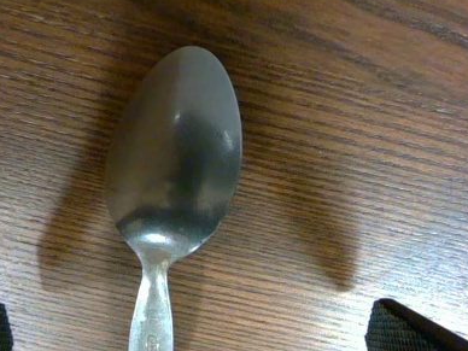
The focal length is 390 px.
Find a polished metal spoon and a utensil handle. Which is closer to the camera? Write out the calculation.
Polished metal spoon: pixel (173, 165), depth ~ 7.8 cm
Utensil handle: pixel (151, 339), depth ~ 9.9 cm
Compare the depths: 7.8 < 9.9
Closer: polished metal spoon
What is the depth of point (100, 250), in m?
0.102
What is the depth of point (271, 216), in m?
0.096
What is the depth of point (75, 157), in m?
0.093
